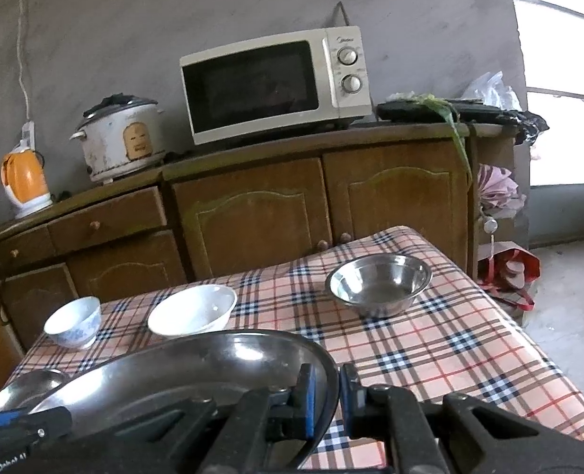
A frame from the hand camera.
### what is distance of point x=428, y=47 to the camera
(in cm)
Approximately 115.3 cm.

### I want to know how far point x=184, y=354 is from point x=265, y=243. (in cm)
Approximately 67.5 cm.

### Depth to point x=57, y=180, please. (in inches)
Approximately 50.4 in.

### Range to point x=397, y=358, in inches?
Approximately 16.5 in.

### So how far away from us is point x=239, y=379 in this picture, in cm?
Approximately 19.3 cm.

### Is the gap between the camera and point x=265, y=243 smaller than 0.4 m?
No.

